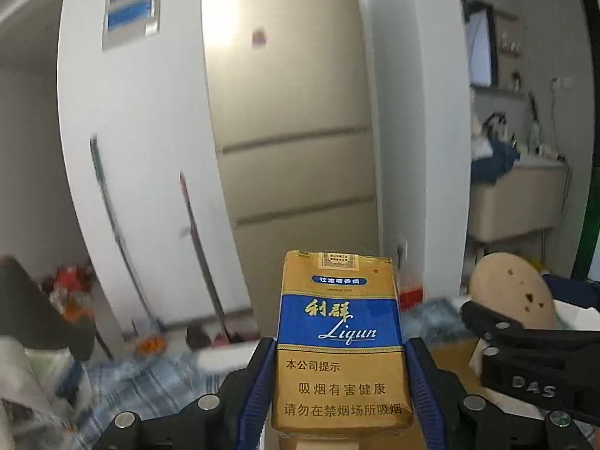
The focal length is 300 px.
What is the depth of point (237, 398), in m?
0.075
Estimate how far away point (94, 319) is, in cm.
100.2
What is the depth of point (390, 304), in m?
0.131
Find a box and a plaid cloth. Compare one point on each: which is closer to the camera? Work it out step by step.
Box: pixel (341, 381), depth ≈ 10.5 cm
Plaid cloth: pixel (156, 388), depth ≈ 30.1 cm
Depths: 10.5 < 30.1
Closer to the camera: box
